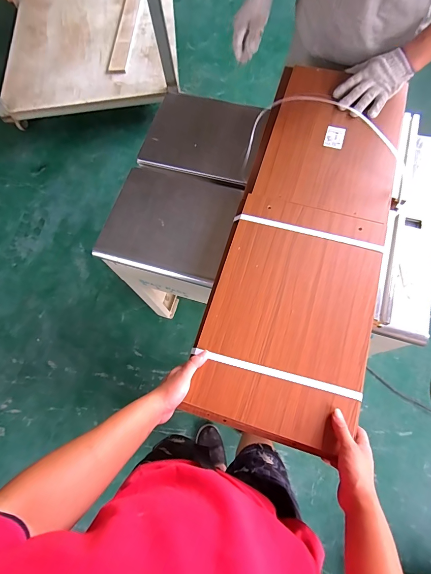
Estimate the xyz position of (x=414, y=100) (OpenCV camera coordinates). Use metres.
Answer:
(1.078, -1.012, 1.670)

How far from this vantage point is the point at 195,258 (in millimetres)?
747

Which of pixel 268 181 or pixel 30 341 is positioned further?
pixel 30 341

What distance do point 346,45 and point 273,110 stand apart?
9.39 inches

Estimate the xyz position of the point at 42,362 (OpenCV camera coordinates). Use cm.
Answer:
(-82.3, 35.9, 146.5)

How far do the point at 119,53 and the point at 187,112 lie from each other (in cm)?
144.3

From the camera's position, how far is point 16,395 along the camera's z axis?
1.419 meters

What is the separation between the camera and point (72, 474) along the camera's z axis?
0.400 meters

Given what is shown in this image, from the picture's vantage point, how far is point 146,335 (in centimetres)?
147.5

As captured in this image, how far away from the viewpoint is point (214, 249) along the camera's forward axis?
74.3 centimetres

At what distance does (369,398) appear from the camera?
52.95 inches

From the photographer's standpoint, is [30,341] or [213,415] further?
[30,341]

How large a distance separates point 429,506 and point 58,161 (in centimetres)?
247.5

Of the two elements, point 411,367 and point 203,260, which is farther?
point 411,367

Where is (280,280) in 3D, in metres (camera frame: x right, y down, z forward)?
(0.130, -0.014, 0.616)

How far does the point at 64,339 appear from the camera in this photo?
149.7cm

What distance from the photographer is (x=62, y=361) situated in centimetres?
146.0

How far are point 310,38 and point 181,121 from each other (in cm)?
42.2

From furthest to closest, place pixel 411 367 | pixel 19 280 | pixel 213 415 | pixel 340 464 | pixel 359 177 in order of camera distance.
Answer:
pixel 19 280, pixel 411 367, pixel 359 177, pixel 213 415, pixel 340 464

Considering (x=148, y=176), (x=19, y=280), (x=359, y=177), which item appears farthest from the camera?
(x=19, y=280)

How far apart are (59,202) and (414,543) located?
2.279 metres

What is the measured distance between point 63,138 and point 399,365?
219.1 cm

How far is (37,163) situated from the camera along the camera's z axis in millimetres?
1823
